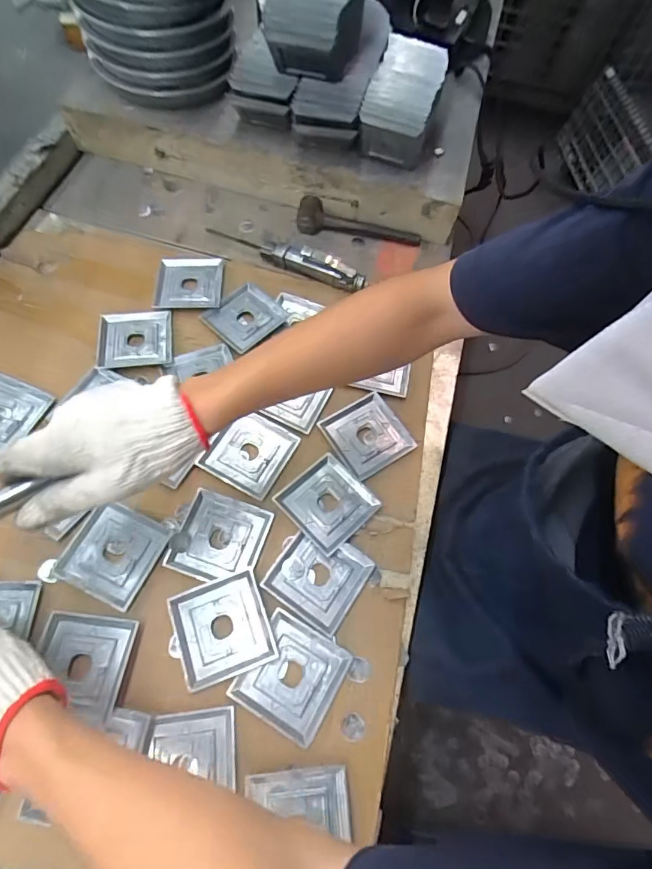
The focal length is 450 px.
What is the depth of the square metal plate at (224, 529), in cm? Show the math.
Edges: (171, 538), (254, 568)
Actual span ~ 9.6 cm
Apparent span = sqrt((254 - 171)**2 + (568 - 538)**2) = 88 px
Depth = focal length * actual span / apparent span = 450 * 9.6 / 88 = 49.1 cm
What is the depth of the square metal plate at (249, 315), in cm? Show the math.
Edges: (219, 338), (274, 299)
Actual span ~ 9.2 cm
Apparent span = sqrt((274 - 219)**2 + (338 - 299)**2) = 67 px
Depth = focal length * actual span / apparent span = 450 * 9.2 / 67 = 61.8 cm
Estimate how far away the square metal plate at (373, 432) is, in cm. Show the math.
Edges: (345, 406), (386, 467)
Actual span ~ 9.0 cm
Apparent span = sqrt((386 - 345)**2 + (467 - 406)**2) = 73 px
Depth = focal length * actual span / apparent span = 450 * 9.0 / 73 = 55.5 cm
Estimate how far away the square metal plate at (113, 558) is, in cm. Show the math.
Edges: (134, 510), (90, 595)
Actual span ~ 10.1 cm
Apparent span = sqrt((134 - 90)**2 + (595 - 510)**2) = 96 px
Depth = focal length * actual span / apparent span = 450 * 10.1 / 96 = 47.3 cm
